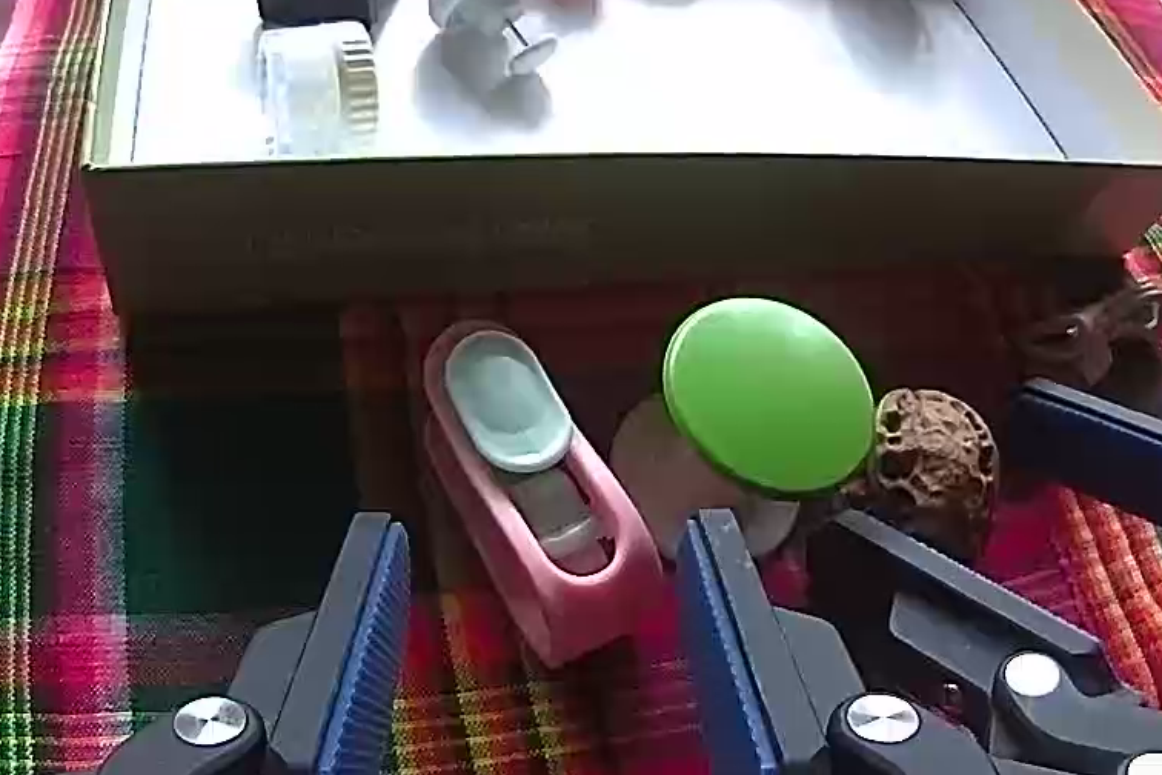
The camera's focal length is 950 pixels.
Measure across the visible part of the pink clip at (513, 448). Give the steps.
True size ≈ 5.1 cm
Edges: (450, 327), (613, 638)
Size in pixels = √((613 − 450)² + (638 − 327)²) = 351 px
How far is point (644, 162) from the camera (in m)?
0.148
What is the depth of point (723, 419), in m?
0.129
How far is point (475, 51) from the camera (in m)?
0.208
